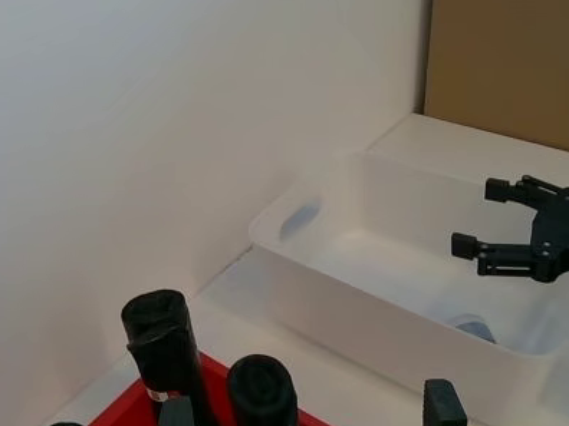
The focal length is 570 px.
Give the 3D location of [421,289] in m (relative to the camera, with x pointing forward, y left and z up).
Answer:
(0.622, -0.151, -0.084)

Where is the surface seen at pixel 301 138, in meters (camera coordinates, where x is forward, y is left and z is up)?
(0.718, -0.021, 0.094)

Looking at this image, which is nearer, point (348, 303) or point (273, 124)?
point (348, 303)

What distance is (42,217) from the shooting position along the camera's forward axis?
463 millimetres

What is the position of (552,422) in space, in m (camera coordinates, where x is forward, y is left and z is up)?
(0.485, -0.233, -0.182)

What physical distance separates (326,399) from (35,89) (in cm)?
36.3

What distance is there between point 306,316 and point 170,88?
25.3 cm

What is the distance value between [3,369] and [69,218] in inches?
5.52

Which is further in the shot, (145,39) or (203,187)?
(203,187)

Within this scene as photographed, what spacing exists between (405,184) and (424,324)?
22.0cm

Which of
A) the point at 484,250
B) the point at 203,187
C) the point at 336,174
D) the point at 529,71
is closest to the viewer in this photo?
the point at 484,250

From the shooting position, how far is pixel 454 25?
0.808 meters

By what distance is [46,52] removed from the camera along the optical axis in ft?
1.384

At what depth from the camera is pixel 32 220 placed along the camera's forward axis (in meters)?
0.457

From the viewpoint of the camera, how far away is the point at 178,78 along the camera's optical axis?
53.0 cm

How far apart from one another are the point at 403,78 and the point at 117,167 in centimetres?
52.0

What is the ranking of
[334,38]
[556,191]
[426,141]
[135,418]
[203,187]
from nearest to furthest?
[556,191], [135,418], [203,187], [334,38], [426,141]

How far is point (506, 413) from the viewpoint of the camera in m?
0.455

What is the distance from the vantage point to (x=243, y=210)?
2.201ft

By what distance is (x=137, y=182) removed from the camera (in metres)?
0.530

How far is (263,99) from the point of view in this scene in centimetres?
63.5

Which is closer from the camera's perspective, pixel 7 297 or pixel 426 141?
pixel 7 297

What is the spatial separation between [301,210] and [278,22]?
205 mm
